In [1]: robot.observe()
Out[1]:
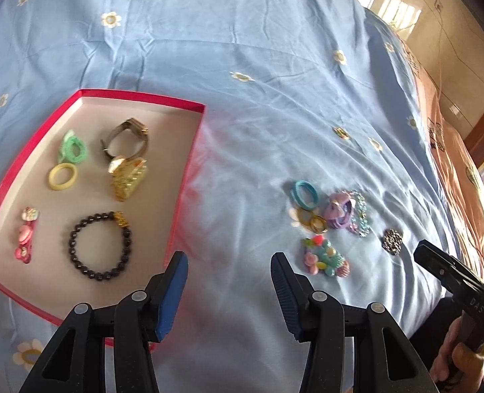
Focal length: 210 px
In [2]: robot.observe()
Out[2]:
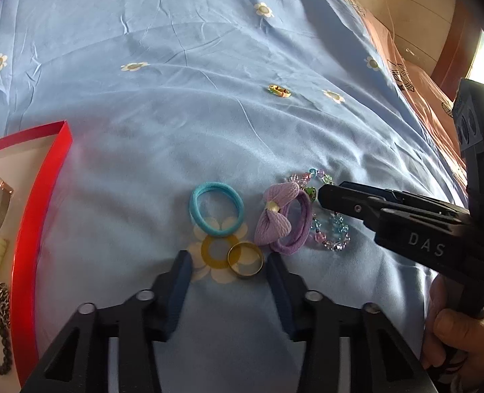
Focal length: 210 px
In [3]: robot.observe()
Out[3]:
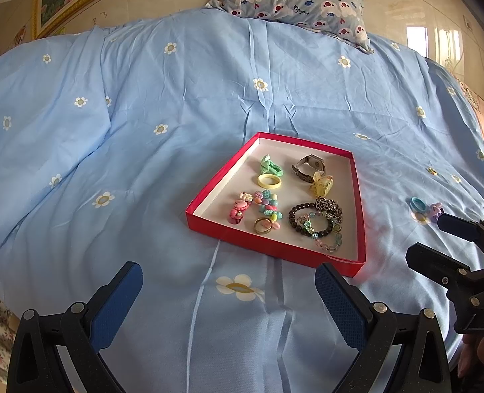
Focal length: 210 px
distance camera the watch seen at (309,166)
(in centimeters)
37.8

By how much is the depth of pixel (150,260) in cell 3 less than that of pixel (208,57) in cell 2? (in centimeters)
7.8

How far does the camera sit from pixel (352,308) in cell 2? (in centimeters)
6.8

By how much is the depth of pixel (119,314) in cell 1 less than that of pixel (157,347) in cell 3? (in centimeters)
5.6

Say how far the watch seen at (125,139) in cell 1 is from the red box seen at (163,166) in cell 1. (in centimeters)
6.9

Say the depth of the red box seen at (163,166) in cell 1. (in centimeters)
21.0

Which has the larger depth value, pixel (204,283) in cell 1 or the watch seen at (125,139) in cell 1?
watch seen at (125,139) in cell 1

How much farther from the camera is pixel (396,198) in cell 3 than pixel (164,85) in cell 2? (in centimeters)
7.5

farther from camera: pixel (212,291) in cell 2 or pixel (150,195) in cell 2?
pixel (150,195) in cell 2

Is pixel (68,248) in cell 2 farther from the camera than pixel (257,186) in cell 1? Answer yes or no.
No.

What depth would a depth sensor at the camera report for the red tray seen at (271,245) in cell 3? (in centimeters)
20.7

